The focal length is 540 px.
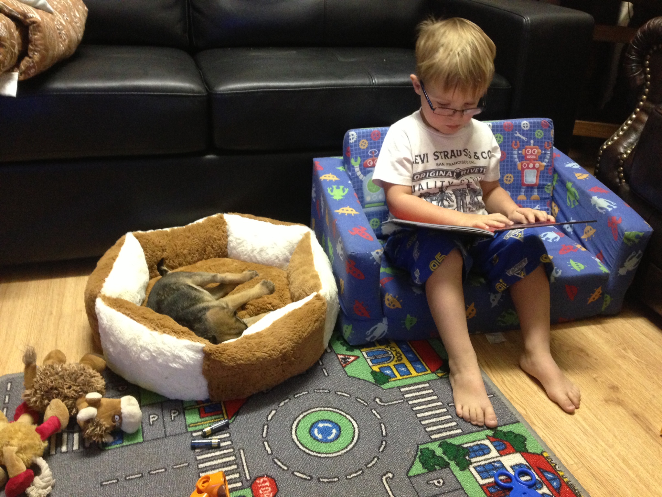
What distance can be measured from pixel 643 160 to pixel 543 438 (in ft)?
2.71

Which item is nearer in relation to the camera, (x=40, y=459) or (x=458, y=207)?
(x=40, y=459)

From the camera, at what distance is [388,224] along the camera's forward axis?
1399 mm

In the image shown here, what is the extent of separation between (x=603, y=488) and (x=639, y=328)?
23.8 inches

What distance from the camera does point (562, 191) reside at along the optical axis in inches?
63.6

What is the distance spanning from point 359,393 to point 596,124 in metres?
1.85

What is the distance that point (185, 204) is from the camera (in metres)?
1.63

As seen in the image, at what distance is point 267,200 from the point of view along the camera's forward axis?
1.70 m

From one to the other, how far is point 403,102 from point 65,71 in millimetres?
950

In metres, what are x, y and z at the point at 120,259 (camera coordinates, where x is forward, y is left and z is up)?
(1.36, 0.53, -0.03)

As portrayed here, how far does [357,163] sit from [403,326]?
0.48m

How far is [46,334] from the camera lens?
4.49ft

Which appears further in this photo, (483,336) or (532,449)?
(483,336)

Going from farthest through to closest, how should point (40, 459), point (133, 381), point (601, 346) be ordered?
point (601, 346) > point (133, 381) > point (40, 459)

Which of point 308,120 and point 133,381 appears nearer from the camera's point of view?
point 133,381

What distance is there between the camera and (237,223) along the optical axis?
61.9 inches

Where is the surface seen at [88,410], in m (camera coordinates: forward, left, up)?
(1.07, 0.48, -0.32)

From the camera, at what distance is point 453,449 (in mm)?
1107

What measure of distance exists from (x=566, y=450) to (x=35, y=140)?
4.82 feet

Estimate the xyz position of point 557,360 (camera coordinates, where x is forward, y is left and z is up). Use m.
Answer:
(1.37, -0.58, -0.29)

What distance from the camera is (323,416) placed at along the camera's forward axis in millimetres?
1169

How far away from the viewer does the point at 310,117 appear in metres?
1.59

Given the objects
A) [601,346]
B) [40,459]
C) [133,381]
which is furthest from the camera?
[601,346]
